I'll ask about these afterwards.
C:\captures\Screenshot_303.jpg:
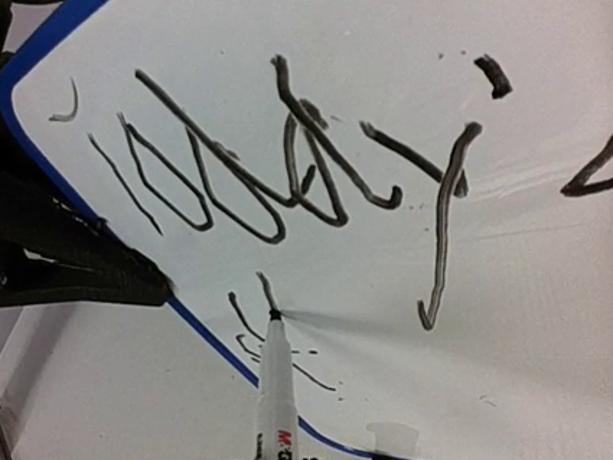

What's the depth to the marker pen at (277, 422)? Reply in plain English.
The marker pen at (277, 422) sits about 10.4 cm away.
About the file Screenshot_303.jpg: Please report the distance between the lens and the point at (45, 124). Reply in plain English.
About 11.5 cm from the camera.
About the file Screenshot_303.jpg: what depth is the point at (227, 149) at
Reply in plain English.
9.6 cm or so.
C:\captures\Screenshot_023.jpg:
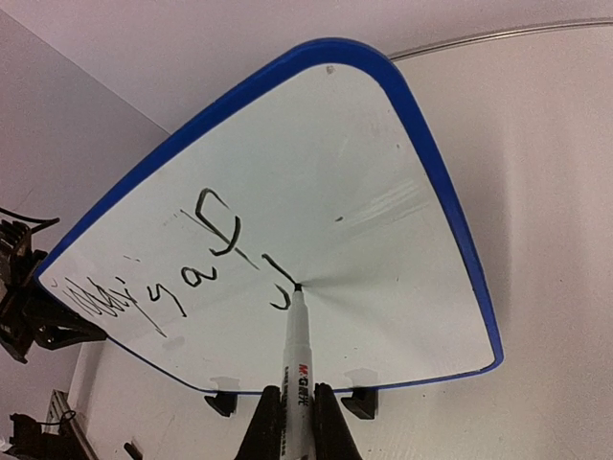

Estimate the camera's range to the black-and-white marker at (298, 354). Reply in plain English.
10.4 cm from the camera.
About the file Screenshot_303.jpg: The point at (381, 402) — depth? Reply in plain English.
The depth is 16.1 cm.
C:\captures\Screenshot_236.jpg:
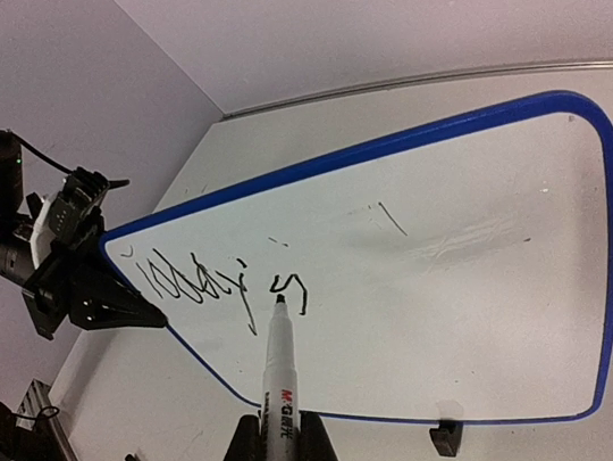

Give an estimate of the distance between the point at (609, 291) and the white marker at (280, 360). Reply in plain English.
Roughly 14.4 cm in a straight line.
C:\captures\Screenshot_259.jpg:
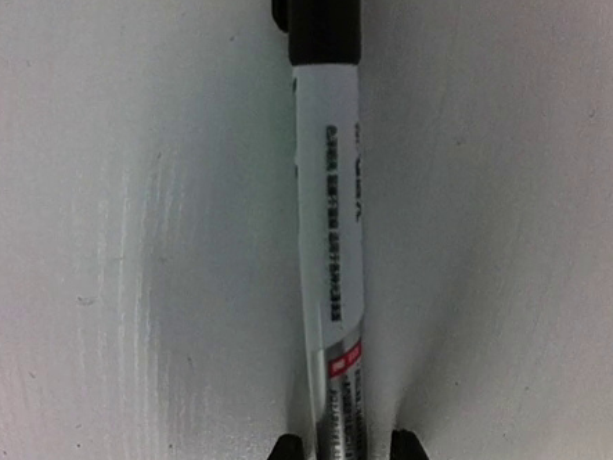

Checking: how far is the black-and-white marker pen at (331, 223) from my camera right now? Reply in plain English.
I'd say 7.4 cm.
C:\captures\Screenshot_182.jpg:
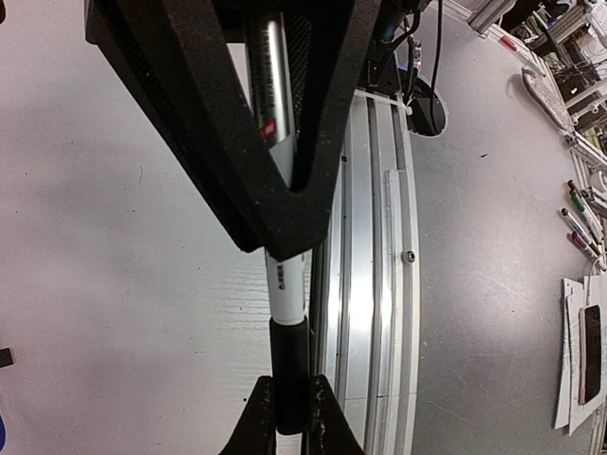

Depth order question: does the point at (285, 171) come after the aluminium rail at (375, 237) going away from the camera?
no
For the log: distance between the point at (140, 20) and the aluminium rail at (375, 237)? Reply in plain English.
Around 25.6 cm, point to point.
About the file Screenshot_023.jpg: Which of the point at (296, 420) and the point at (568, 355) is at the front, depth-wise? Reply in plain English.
The nearer one is the point at (296, 420).
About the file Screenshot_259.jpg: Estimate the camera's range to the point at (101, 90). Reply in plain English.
Looks like 8.1 cm.
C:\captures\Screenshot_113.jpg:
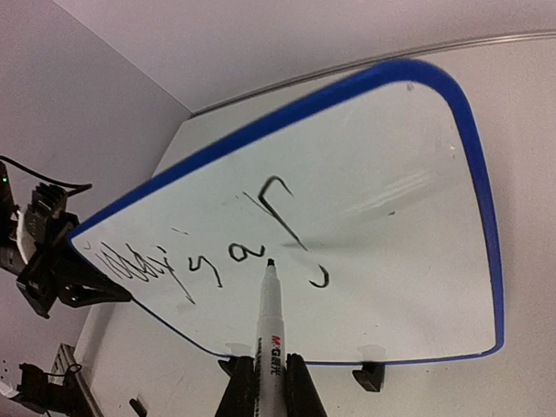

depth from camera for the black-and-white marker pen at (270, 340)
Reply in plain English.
Roughly 9.4 cm.
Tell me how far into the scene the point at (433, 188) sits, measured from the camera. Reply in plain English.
Around 10.1 cm.
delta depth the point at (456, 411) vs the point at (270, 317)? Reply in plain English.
It's 7.5 cm farther away.
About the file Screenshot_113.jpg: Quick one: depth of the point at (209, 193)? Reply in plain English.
It's 13.6 cm away.
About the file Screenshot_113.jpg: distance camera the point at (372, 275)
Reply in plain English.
Somewhere near 14.6 cm.
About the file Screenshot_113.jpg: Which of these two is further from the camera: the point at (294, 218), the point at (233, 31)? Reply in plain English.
I think the point at (233, 31).
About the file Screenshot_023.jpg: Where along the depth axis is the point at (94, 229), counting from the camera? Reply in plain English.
Maybe 14.0 cm.
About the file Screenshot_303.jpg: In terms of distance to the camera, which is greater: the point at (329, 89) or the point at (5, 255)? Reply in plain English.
The point at (5, 255) lies farther out.
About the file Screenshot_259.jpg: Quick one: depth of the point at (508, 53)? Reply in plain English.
7.1 cm, roughly.
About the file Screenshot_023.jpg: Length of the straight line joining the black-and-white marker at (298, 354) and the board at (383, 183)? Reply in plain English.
Somewhere around 6.1 cm.
